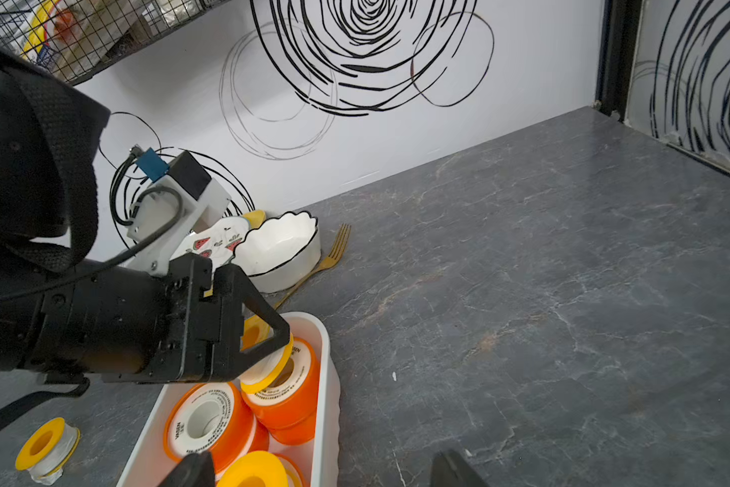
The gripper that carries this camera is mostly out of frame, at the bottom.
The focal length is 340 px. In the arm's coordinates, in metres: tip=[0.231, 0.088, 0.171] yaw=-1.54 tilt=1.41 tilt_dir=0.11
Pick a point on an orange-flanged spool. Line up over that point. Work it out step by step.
Orange-flanged spool: at (287, 392)
Going straight down, the gripper lands: below the picture
Error right in the picture ≈ -0.079 m
Error up in the picture ≈ 0.117 m
Picture right, in the arm's axes = (cos(yaw), sin(yaw)) = (cos(-1.54), sin(-1.54)) = (0.031, -1.000)
Picture up, in the arm's axes = (-sin(yaw), cos(yaw)) = (1.000, 0.031)
Move = error right × picture right + error up × picture up = -0.079 × (0.031, -1.000) + 0.117 × (1.000, 0.031) = (0.115, 0.083) m
New position = tip + move = (0.231, 0.088) + (0.115, 0.083) = (0.346, 0.171) m
Distance to move = √(0.115² + 0.083²) = 0.142 m
Already lined up (within 0.02 m)? 0.142 ≥ 0.02, so no
